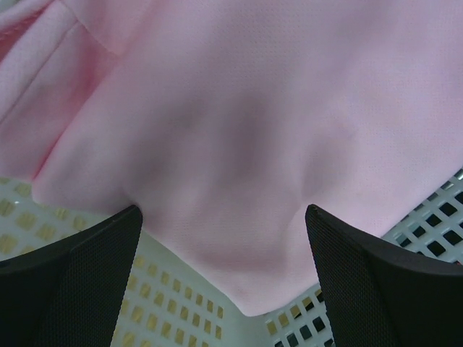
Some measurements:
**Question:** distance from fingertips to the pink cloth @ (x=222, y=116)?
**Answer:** 5.1 cm

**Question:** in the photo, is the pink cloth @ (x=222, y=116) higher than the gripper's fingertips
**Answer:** yes

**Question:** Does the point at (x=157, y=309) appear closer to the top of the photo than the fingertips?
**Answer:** no

